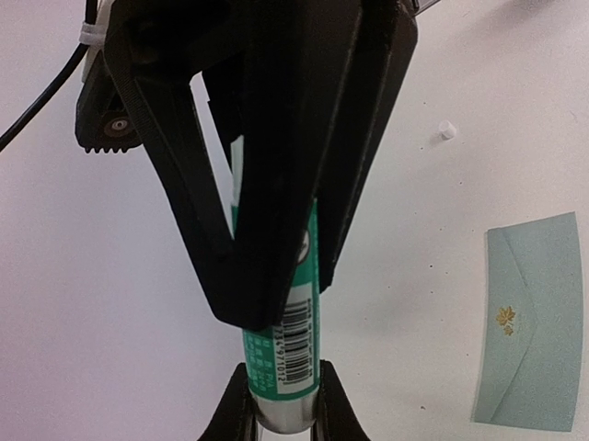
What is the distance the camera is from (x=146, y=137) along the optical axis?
0.07m

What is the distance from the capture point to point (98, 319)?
17.84 inches

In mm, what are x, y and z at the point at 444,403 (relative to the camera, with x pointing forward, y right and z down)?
(285, 183, 219)

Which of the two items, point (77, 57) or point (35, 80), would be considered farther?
point (35, 80)

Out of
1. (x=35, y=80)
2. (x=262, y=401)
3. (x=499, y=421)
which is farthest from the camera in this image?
(x=35, y=80)

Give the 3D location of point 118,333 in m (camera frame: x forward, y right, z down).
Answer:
(0.466, -0.292, 0.206)

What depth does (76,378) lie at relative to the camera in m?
0.40

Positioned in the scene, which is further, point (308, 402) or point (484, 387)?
point (484, 387)

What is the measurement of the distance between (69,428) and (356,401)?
1.615ft

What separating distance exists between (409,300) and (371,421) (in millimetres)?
178

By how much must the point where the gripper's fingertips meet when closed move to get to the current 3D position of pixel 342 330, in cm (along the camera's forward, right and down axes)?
(37.5, 9.0, 13.0)

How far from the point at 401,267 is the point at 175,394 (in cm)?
45.4

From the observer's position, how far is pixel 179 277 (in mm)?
550

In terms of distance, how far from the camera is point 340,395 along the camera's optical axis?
0.07 meters

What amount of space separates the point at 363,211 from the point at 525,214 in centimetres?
27.9

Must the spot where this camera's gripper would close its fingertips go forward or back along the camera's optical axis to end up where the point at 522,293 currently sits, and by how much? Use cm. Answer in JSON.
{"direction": "forward", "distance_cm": 16.5}

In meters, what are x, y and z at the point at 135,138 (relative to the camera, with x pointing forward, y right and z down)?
(0.134, -0.071, -0.036)

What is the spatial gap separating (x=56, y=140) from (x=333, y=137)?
1.986 feet

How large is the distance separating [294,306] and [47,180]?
0.58m

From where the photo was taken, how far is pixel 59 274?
432mm

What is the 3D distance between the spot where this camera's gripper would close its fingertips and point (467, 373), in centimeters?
30.1

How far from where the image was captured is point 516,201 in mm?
294

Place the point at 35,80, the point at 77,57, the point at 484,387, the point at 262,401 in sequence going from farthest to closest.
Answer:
the point at 35,80 → the point at 484,387 → the point at 77,57 → the point at 262,401

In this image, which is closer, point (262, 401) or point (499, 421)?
point (262, 401)

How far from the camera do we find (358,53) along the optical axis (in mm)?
66

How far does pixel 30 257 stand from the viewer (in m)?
0.41

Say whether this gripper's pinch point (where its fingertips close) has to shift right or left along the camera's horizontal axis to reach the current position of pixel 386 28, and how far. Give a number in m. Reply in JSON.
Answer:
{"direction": "right", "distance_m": 0.024}
